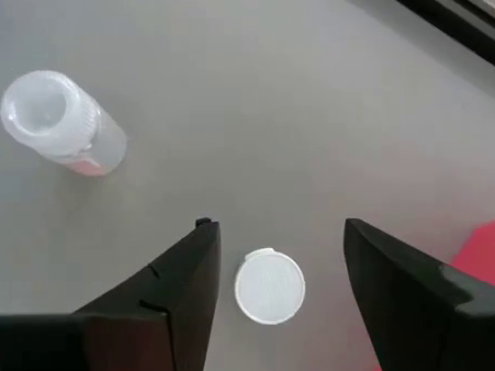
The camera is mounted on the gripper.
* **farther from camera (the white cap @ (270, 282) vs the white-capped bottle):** The white cap
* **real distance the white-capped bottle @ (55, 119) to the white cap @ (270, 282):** 5 inches
